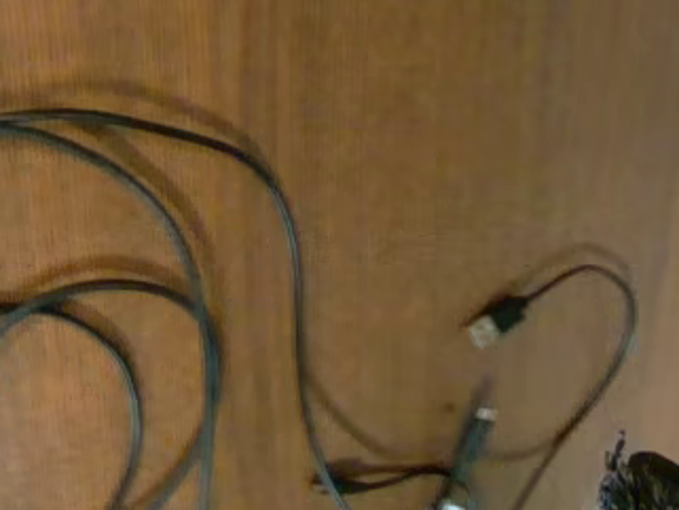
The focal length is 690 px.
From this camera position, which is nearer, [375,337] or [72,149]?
[72,149]

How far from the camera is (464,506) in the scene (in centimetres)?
37.8

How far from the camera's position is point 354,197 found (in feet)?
0.939

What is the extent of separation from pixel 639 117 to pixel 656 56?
32 mm

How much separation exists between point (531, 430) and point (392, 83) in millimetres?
217

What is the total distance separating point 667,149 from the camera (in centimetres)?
38.4

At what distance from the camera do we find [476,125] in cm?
31.0

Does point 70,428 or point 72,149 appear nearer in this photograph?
point 72,149

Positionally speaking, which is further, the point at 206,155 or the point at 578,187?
the point at 578,187

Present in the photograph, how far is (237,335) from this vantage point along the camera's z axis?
27.5 centimetres

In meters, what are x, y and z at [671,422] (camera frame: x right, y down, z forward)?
(0.217, 0.109, 0.463)

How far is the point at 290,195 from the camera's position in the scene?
0.886ft

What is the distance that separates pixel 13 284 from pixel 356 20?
0.159 meters

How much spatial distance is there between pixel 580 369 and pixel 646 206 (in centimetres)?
9.8

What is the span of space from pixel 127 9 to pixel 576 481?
1.204ft

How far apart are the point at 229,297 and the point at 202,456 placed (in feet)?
0.226

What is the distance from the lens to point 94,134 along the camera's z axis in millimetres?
225

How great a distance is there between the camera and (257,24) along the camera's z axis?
244 mm

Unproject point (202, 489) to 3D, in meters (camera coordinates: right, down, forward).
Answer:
(-0.058, 0.098, 0.287)

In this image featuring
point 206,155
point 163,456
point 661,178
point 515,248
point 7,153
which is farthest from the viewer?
point 661,178

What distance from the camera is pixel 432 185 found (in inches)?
12.05

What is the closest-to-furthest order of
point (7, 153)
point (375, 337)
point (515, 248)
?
point (7, 153), point (375, 337), point (515, 248)

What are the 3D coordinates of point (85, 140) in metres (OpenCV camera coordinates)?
(-0.085, -0.038, 0.224)
